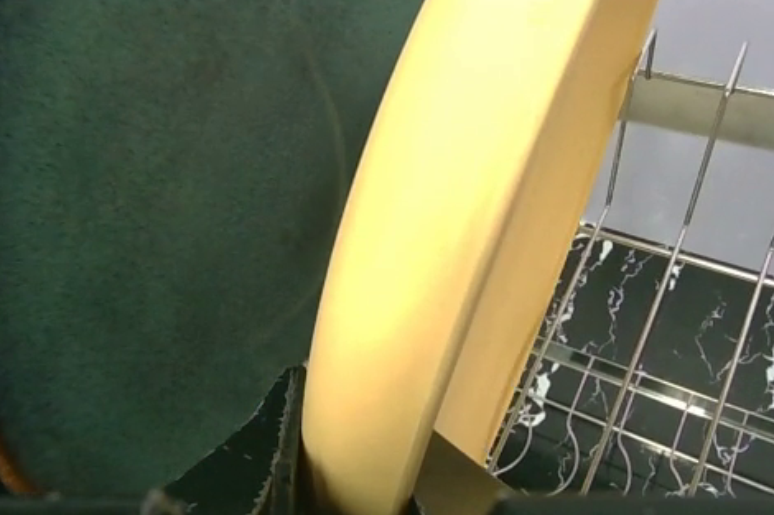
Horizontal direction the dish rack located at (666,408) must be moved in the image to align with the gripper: left.
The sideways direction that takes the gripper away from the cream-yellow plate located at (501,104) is left.
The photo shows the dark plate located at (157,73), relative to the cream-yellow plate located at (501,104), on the left.
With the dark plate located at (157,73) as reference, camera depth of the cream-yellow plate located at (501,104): closer.
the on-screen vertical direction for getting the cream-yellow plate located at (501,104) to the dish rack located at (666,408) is down
